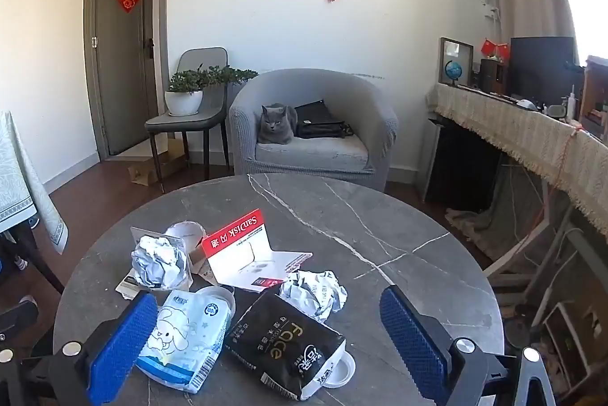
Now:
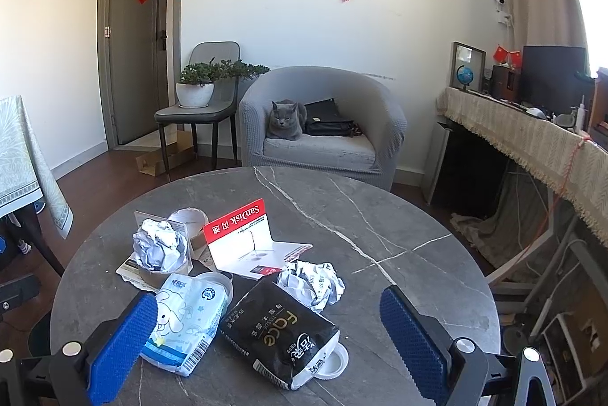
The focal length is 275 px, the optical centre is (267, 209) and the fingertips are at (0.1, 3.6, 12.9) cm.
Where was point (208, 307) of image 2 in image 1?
[212, 323]
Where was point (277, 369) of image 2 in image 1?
[285, 381]
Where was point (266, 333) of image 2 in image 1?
[273, 346]
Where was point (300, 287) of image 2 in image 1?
[303, 297]
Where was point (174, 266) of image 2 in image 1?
[174, 282]
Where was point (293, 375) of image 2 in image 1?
[302, 387]
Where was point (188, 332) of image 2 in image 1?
[193, 349]
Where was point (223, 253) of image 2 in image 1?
[223, 266]
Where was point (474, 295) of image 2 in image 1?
[476, 294]
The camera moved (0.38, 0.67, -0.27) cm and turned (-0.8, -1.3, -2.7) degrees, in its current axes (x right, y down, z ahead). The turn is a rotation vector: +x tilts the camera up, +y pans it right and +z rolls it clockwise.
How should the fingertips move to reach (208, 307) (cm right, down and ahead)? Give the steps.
In image 1: (212, 323)
Lens distortion: small
Without the rotation = (212, 323) rotated by (0.8, 1.3, 2.7) degrees = (214, 315)
Shift in y = 315 - 307 = 8 px, too small to triangulate
Estimated depth ≈ 19.0 cm
Right of the camera ≈ -4.3 cm
Down from the camera ≈ 7.2 cm
Offset = (right, down, depth) - fingertips = (-4.3, 7.2, 19.0) - (0.1, 3.6, 12.9) = (-4.4, 3.6, 6.1) cm
If I closed now, would that point be between the fingertips? no
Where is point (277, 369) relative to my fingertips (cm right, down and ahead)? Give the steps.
In image 1: (285, 381)
Lens distortion: too large to triangulate
Estimated depth ≈ 15.7 cm
Right of the camera ≈ 0.6 cm
Down from the camera ≈ 10.3 cm
Offset = (right, down, depth) - fingertips = (0.6, 10.3, 15.7) - (0.1, 3.6, 12.9) = (0.5, 6.7, 2.8) cm
If I closed now, would that point be between the fingertips? no
